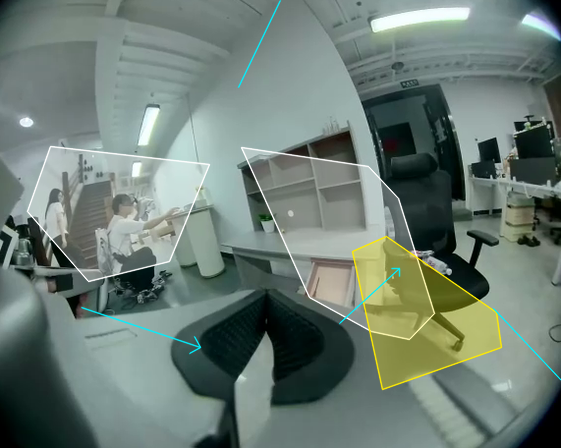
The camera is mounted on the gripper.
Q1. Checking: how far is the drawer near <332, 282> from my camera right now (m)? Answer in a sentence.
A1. I'd estimate 0.66 m.

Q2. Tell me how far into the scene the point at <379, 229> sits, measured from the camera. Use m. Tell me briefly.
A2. 0.76 m.

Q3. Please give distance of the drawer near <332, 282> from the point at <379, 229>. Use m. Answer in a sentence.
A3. My estimate is 0.41 m.

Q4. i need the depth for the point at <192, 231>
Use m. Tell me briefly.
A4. Roughly 1.40 m from the viewpoint.

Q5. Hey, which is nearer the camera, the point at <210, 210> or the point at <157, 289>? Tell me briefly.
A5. Closer: the point at <157, 289>

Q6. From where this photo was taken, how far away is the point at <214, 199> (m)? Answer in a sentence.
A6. That's 1.79 m.

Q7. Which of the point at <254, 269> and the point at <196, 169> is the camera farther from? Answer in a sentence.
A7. That would be the point at <196, 169>.

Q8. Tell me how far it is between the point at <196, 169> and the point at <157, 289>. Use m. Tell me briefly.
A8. ~1.65 m

